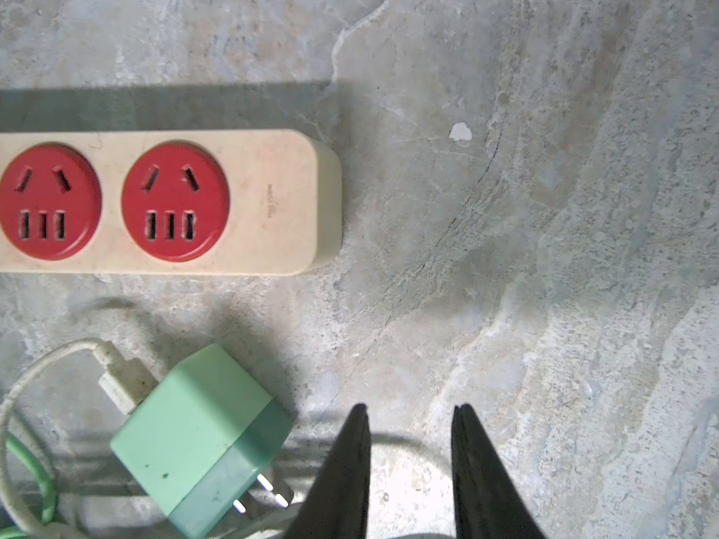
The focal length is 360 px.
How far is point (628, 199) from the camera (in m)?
0.14
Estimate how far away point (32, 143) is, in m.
0.13
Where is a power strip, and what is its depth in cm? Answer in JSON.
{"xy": [210, 201], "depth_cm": 12.3}
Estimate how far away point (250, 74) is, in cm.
15.2
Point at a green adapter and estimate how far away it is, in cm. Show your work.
Location: (195, 443)
Edge pixels: (151, 393), (251, 486)
Size in pixels = √((251 - 151)² + (486 - 393)²) = 137 px
Real size ≈ 4.6 cm
Depth = focal length · real size / size in pixels = 360 · 4.6 / 137 = 12.1 cm
